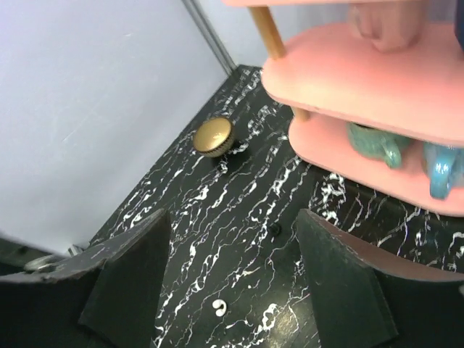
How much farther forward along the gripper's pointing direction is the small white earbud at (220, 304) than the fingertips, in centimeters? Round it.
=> 7 cm
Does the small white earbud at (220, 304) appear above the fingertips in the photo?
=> no
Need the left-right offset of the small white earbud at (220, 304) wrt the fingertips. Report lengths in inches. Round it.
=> 1 in to the left
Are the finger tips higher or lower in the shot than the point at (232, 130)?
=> lower
